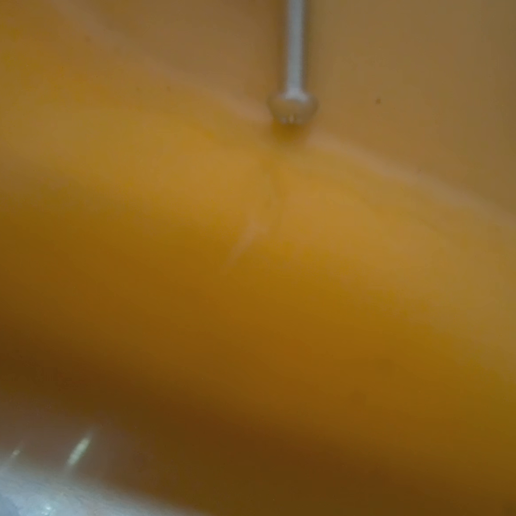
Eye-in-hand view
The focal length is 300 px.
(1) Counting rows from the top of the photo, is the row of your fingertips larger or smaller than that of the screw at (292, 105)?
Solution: larger
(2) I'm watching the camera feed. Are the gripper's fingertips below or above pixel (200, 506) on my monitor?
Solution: above
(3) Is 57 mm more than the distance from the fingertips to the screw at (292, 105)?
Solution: no
